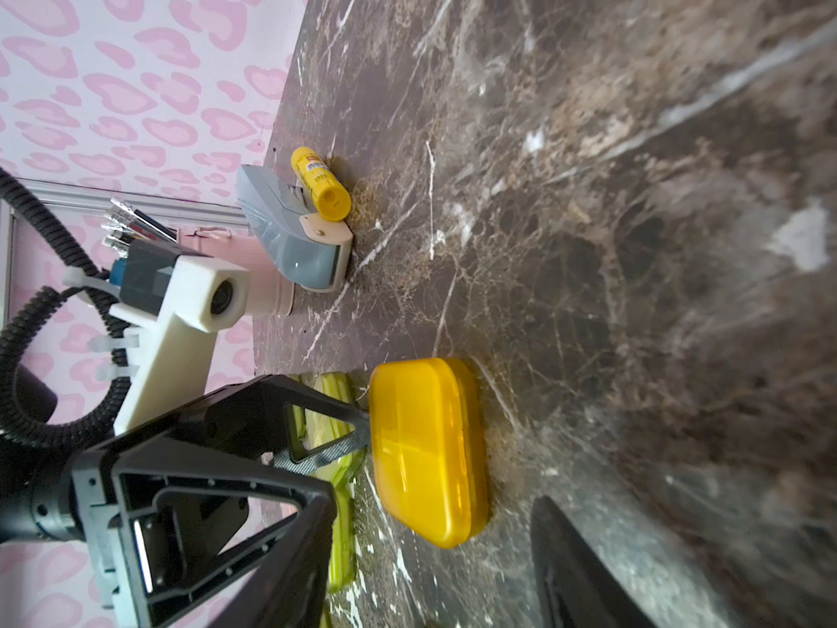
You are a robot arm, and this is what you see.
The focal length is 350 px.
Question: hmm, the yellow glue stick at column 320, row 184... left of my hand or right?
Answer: left

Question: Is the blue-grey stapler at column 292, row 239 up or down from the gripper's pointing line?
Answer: up

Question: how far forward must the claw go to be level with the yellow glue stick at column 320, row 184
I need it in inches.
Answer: about 8.1 in

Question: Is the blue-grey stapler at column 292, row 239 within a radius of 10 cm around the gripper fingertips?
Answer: no

